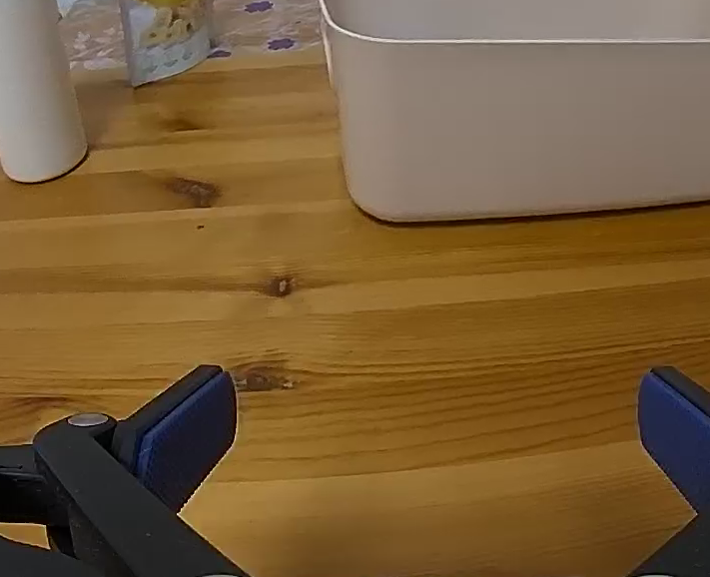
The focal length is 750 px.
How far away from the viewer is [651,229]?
1.351 feet

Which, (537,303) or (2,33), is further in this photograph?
(2,33)

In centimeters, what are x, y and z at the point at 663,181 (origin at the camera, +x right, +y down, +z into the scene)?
(17.5, -5.9, 39.6)

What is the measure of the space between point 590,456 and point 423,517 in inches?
2.99

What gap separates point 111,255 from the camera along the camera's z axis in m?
0.417

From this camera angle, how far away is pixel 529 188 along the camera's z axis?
397mm

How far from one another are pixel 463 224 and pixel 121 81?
337mm

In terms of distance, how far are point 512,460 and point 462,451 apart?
0.070ft

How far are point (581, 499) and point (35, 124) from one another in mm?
393

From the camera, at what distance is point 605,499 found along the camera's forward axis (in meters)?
0.284

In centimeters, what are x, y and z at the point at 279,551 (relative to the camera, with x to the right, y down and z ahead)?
(-3.1, 10.2, 27.6)

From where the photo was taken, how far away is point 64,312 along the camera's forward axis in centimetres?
38.1

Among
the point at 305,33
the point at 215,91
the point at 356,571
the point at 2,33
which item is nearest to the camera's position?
the point at 356,571

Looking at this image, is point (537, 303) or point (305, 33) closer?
point (537, 303)

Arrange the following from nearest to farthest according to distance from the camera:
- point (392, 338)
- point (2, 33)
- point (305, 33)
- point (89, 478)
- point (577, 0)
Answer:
point (89, 478)
point (392, 338)
point (2, 33)
point (577, 0)
point (305, 33)

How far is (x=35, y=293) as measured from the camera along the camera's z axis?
393 millimetres

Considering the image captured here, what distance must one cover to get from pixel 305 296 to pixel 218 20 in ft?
1.342

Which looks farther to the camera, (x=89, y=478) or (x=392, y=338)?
(x=392, y=338)

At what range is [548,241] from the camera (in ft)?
1.346

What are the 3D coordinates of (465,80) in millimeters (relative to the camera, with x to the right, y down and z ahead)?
(52, -100, 345)

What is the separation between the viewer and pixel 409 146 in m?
0.377

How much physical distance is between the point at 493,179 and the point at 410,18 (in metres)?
0.193

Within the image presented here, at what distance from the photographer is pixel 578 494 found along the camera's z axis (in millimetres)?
286
